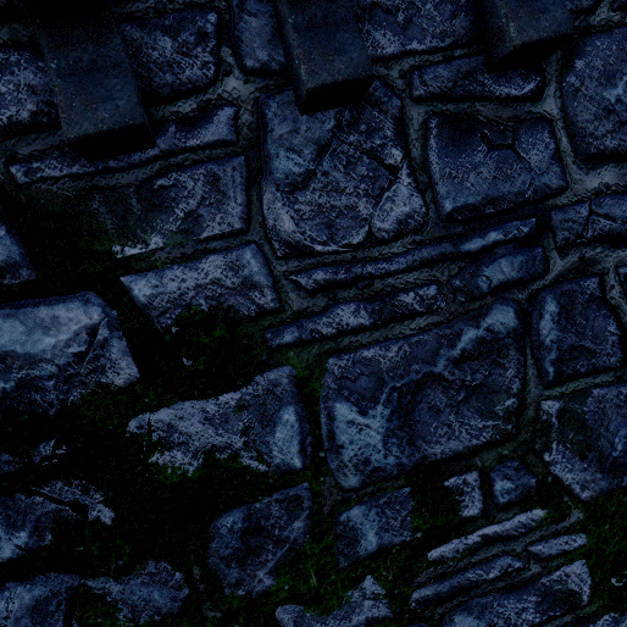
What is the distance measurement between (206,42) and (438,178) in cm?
127

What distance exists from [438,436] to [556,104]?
1.87 m

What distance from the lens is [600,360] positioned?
2.35 meters

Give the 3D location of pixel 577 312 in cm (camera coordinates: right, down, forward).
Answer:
(149, 1, 230)

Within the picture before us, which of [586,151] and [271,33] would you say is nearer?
[271,33]

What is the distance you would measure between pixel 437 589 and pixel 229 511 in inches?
51.8

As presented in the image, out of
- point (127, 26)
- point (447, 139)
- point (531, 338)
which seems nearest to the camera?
point (127, 26)

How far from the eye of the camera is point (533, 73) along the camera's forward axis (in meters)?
2.17

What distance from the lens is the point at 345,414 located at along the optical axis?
2043mm

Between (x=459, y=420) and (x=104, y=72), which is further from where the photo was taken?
(x=459, y=420)

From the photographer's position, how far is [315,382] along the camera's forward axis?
200 cm

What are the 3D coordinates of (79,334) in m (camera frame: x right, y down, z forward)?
(-1.09, 0.11, 1.76)

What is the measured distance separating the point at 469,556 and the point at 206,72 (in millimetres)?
2906

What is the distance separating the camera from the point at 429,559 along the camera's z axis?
219 centimetres

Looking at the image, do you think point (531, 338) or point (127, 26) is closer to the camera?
point (127, 26)

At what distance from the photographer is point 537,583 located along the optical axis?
92.4 inches

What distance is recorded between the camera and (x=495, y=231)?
2.17 m

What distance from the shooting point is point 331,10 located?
181 cm

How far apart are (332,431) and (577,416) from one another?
1476 millimetres

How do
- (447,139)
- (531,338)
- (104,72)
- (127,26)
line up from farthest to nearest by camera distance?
(531,338) → (447,139) → (127,26) → (104,72)

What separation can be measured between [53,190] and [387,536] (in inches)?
95.1

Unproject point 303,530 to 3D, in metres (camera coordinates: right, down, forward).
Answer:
(-0.06, 1.17, 2.02)

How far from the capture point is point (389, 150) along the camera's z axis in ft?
6.65
